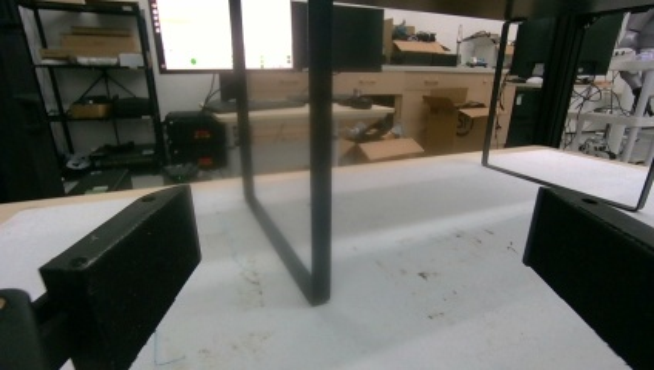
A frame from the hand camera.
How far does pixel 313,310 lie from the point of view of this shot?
About 0.20 metres.

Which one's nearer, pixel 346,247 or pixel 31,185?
Pixel 346,247.

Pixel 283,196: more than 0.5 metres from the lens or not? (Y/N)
N.

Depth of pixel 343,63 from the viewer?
About 1.36 metres.

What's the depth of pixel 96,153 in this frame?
About 2.55 metres.

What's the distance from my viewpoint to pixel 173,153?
About 1.92 metres.

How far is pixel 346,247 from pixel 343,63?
About 1.21 metres.

